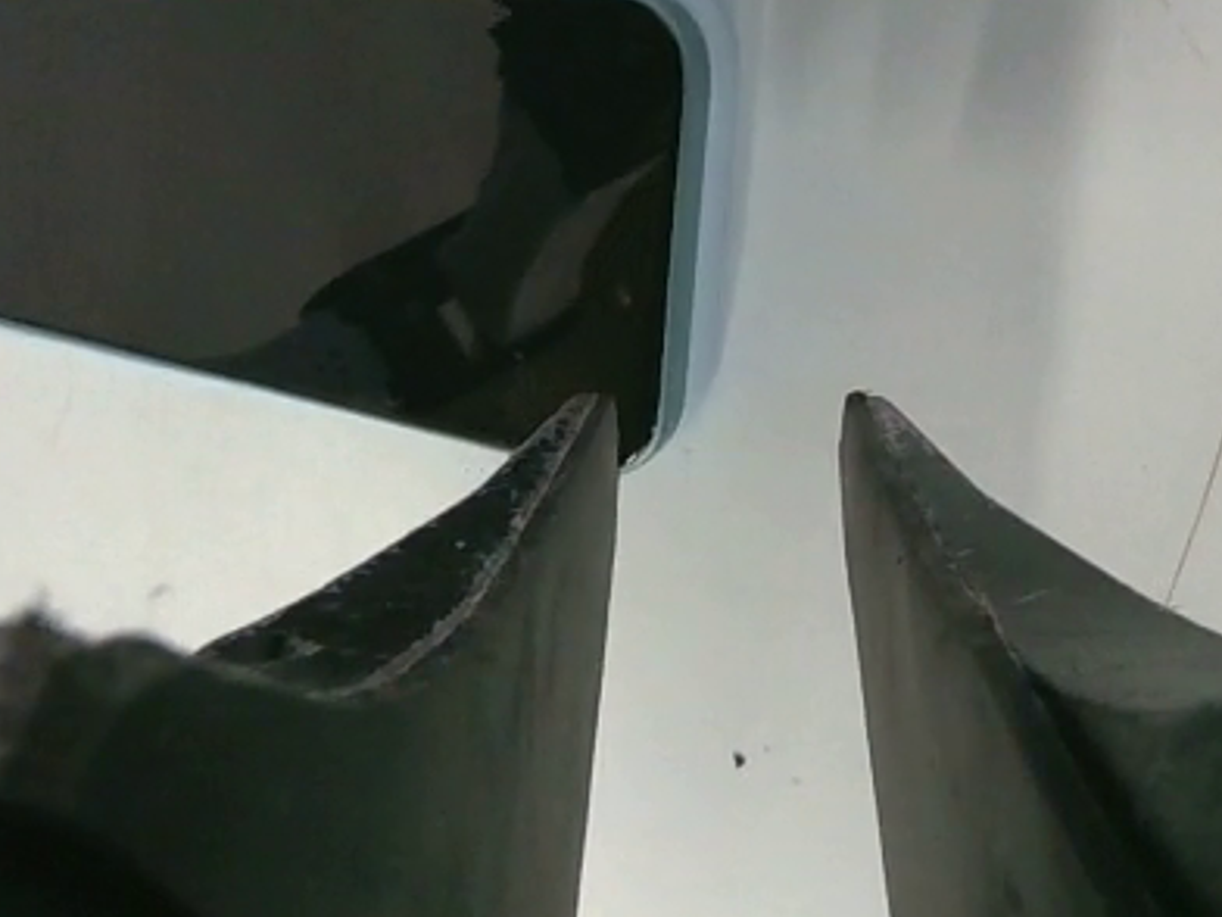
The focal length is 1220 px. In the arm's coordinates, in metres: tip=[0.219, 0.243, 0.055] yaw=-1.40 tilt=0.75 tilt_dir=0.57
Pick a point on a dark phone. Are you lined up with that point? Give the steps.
Dark phone: at (194, 169)
Where the gripper would land if lowered vertically: (822, 343)
Error right in the image: about -0.105 m
Error up in the image: about 0.024 m
Image right, in the arm's axes = (cos(yaw), sin(yaw)) = (cos(-1.40), sin(-1.40)) = (0.170, -0.985)
Image up, in the arm's axes = (-sin(yaw), cos(yaw)) = (0.985, 0.170)
Move = error right * image right + error up * image up = -0.105 * (0.170, -0.985) + 0.024 * (0.985, 0.170) = (0.006, 0.108) m
Target = tip + move = (0.219, 0.243) + (0.006, 0.108) = (0.225, 0.351) m
Distance to move = sqrt(0.006^2 + 0.108^2) = 0.108 m
Lined up (within 0.02 m)? 0.108 >= 0.02, so no
